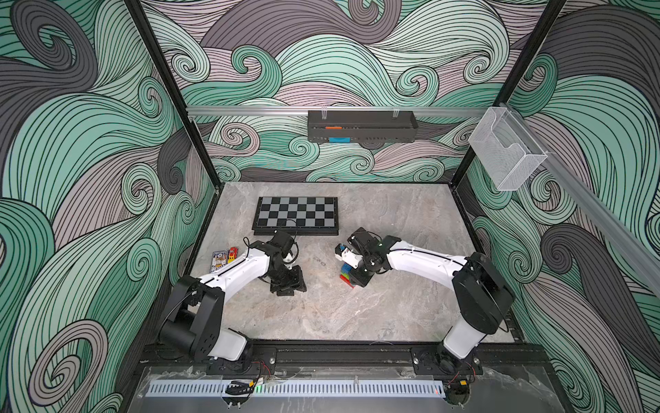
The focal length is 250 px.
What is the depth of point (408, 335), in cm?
80.0
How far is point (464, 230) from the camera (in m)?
1.064
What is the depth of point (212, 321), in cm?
43.7
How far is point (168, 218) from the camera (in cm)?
89.9
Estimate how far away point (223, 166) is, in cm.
120.7
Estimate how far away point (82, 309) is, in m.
0.578
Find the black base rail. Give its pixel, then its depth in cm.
(513, 354), 77.7 cm
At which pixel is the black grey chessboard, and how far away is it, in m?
(306, 215), 1.061 m
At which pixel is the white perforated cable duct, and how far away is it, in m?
(293, 388), 0.710 m
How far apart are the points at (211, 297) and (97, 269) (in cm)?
40.4
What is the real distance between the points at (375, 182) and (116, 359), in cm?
114.0
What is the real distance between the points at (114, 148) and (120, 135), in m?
0.042
